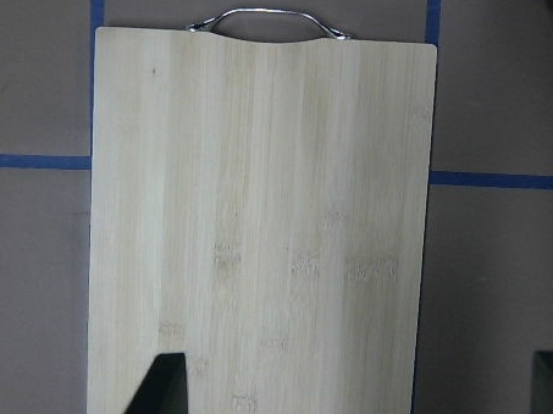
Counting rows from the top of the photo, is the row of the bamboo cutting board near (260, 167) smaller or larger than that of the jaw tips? Smaller
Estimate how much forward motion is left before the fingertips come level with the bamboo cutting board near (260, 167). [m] 0.251 m
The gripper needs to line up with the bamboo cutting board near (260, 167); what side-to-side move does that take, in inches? Left: 2.0 in
